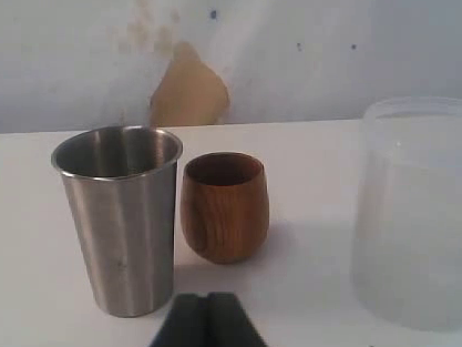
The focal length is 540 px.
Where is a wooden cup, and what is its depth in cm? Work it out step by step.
Pixel: (224, 196)
Edges: (224, 153), (224, 263)
Size in pixels = 263 - 153 = 110 px
Real size ≈ 9.3 cm
Depth = focal length * real size / size in pixels = 540 * 9.3 / 110 = 45.7 cm
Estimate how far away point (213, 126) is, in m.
0.74
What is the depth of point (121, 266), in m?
0.38
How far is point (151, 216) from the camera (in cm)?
36.0
